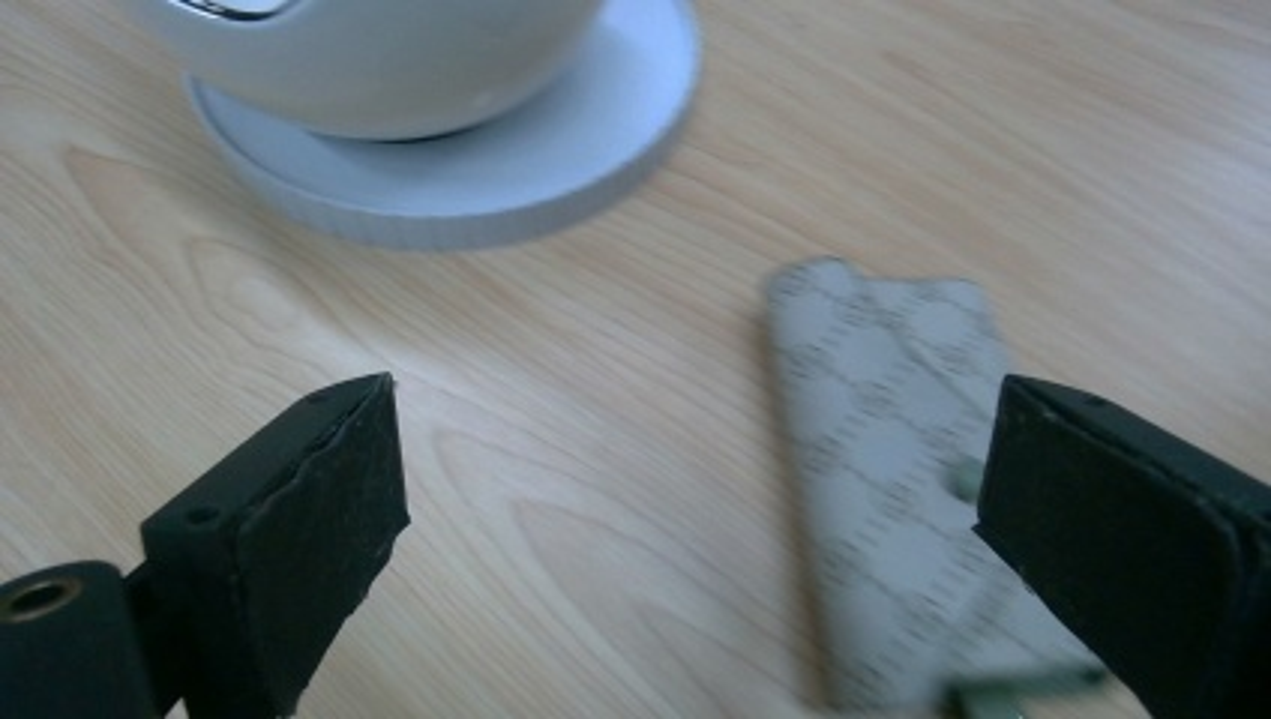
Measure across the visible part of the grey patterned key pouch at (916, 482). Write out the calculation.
Physical span ≈ 9.9 cm
Opposite edges: (867, 279), (964, 681)
Span in pixels = √((964 - 867)² + (681 - 279)²) = 414 px
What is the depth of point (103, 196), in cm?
19.3
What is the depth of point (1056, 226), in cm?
21.8
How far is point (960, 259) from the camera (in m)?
0.21
